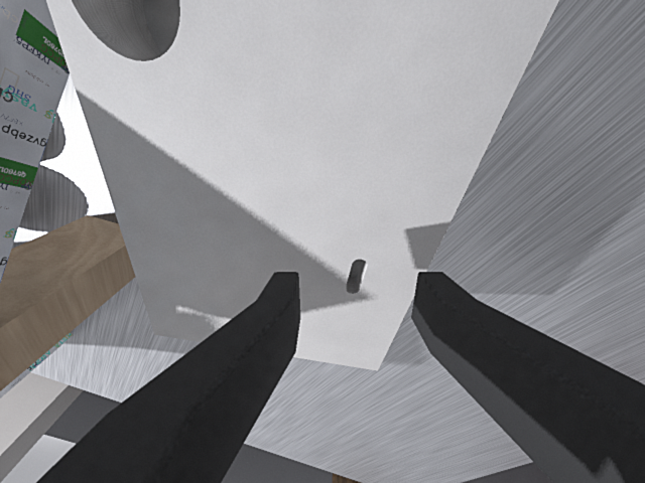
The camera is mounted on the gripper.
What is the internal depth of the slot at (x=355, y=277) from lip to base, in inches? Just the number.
0.5
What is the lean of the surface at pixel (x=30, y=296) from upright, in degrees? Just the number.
0
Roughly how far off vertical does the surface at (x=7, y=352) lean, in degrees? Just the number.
0
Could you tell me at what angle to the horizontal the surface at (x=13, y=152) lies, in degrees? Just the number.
90
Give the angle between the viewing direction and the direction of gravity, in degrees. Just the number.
31
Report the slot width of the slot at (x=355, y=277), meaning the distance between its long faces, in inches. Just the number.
0.3
